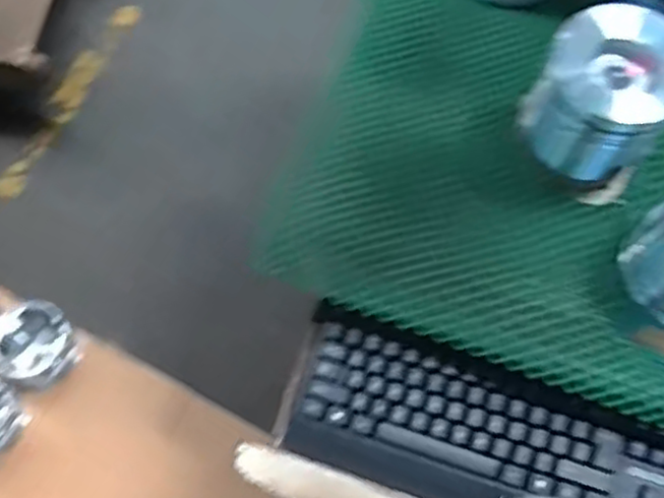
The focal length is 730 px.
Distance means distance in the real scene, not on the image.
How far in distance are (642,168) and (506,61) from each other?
0.17 m

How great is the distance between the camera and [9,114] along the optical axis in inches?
60.89

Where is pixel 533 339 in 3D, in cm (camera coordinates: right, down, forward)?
(17.0, 7.7, 62.9)

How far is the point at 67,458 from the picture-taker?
1110mm

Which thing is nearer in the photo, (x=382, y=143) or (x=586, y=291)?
(x=586, y=291)

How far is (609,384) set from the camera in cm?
61.7

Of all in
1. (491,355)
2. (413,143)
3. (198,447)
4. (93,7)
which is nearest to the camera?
(491,355)

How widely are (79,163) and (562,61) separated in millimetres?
1218

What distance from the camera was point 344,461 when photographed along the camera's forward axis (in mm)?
688

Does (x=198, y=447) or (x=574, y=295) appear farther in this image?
(x=198, y=447)

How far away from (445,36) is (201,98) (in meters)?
0.95

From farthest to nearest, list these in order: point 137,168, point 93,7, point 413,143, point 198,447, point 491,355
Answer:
point 93,7, point 137,168, point 198,447, point 413,143, point 491,355

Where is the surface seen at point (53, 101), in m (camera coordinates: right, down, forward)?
(-0.636, -0.338, 1.631)

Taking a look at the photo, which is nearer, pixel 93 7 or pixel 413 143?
pixel 413 143

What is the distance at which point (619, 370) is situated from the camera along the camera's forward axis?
620 mm

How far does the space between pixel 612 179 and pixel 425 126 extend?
0.586 feet

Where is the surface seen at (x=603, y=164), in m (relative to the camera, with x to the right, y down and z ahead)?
(0.238, -0.075, 0.656)

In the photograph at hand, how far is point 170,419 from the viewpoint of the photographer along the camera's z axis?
1.13 meters

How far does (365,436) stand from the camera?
0.69m

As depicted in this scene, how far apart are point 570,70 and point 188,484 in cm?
80.2

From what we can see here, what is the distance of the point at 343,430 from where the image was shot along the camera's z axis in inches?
27.23

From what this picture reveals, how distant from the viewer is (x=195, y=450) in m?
1.11

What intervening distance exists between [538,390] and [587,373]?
89mm
